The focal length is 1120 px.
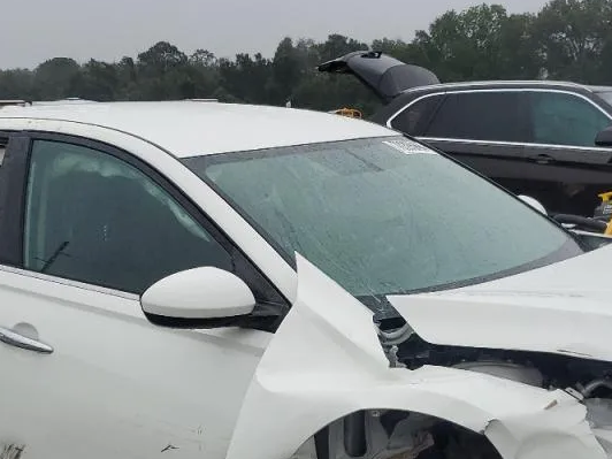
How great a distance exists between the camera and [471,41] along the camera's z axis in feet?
218

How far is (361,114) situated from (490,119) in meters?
1.84

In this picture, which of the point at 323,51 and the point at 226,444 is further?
the point at 323,51

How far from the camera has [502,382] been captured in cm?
267

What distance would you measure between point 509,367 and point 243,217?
0.91 m

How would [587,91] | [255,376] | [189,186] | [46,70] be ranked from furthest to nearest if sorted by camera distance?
1. [46,70]
2. [587,91]
3. [189,186]
4. [255,376]

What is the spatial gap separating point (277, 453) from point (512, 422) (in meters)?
0.61

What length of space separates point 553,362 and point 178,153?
136 centimetres

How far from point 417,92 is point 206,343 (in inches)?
299

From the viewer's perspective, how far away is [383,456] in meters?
2.94

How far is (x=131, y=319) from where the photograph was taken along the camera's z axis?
130 inches

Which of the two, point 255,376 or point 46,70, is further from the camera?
point 46,70

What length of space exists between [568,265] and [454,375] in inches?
41.9

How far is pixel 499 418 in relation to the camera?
2.49 m

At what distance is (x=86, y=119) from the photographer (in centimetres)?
388

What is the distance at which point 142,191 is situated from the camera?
352 centimetres

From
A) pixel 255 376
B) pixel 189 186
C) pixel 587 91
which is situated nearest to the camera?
pixel 255 376

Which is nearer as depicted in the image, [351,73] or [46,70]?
[351,73]

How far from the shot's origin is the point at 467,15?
7642 centimetres

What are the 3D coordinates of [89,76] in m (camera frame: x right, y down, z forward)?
(-4.07, -2.86, 21.46)

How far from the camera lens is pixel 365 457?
9.70ft

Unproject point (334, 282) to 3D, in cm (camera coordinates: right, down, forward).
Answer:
(8, 15, 308)

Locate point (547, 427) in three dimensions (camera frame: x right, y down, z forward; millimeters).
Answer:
(540, 443, 2472)
